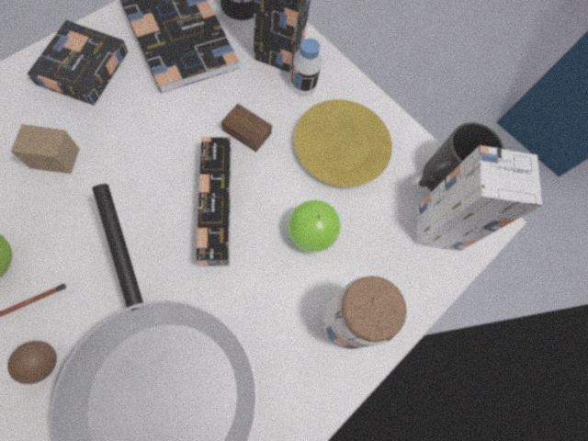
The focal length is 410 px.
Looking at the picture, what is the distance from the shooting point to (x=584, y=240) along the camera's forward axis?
1722mm

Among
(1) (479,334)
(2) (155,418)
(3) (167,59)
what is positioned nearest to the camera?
(2) (155,418)

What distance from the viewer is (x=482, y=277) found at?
1.621 metres

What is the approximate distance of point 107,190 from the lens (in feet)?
1.780

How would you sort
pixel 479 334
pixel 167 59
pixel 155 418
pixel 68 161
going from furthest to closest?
1. pixel 479 334
2. pixel 167 59
3. pixel 68 161
4. pixel 155 418

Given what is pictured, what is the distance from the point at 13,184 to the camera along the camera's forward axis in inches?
23.82

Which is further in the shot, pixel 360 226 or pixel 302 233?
pixel 360 226

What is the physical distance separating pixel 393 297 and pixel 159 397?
325mm

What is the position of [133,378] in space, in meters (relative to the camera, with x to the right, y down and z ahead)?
(-0.208, 0.204, 0.529)

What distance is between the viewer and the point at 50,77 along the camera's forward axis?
0.638 meters

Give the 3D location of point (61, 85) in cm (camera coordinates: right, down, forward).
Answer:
(-36.4, -21.0, 63.7)

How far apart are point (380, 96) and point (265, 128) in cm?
22.6

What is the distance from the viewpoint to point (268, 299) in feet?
1.918

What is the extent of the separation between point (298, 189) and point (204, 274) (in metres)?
0.195

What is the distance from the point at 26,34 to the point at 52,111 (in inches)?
60.49

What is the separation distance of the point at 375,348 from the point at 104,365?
364 millimetres

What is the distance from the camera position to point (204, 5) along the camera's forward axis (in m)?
0.732

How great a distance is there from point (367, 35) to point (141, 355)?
74.47 inches

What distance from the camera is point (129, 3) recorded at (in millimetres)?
717

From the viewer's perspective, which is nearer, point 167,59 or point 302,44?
point 302,44

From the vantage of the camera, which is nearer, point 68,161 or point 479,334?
point 68,161

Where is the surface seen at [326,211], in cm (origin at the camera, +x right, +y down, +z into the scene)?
(4.5, -1.2, 56.5)

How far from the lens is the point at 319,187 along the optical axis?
2.139 feet
